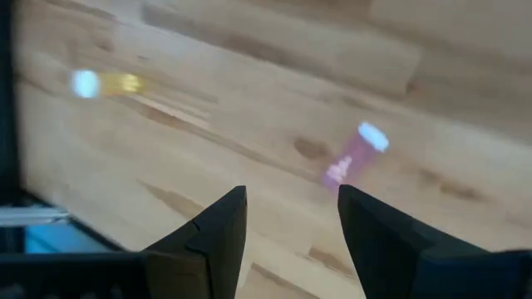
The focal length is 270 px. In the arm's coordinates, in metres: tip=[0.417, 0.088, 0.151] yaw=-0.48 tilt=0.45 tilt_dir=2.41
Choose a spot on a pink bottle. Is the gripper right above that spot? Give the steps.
Pink bottle: pixel (368, 144)
Where the gripper would land: (355, 133)
Error right in the picture: about 0.012 m
Error up in the picture: about -0.008 m
Picture right, in the arm's axes = (cos(yaw), sin(yaw)) = (cos(-0.48), sin(-0.48)) = (0.887, -0.462)
Picture up, in the arm's axes = (-sin(yaw), cos(yaw)) = (0.462, 0.887)
Move = error right * picture right + error up * picture up = 0.012 * (0.887, -0.462) + (-0.008) * (0.462, 0.887) = (0.007, -0.013) m
Target = tip + move = (0.417, 0.088) + (0.007, -0.013) = (0.424, 0.075) m
Length of the move = sqrt(0.007^2 + (-0.013)^2) = 0.015 m
Lined up (within 0.02 m)? 0.015 < 0.02, so yes
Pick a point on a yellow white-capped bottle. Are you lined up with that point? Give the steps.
Yellow white-capped bottle: pixel (95, 84)
Where the gripper would land: (355, 133)
Error right in the picture: about -0.237 m
Error up in the picture: about 0.041 m
Picture right, in the arm's axes = (cos(yaw), sin(yaw)) = (cos(-0.48), sin(-0.48)) = (0.887, -0.462)
Picture up, in the arm's axes = (-sin(yaw), cos(yaw)) = (0.462, 0.887)
Move = error right * picture right + error up * picture up = -0.237 * (0.887, -0.462) + 0.041 * (0.462, 0.887) = (-0.191, 0.146) m
Target = tip + move = (0.417, 0.088) + (-0.191, 0.146) = (0.226, 0.234) m
Length of the move = sqrt((-0.191)^2 + 0.146^2) = 0.240 m
Lined up (within 0.02 m)? 0.240 >= 0.02, so no
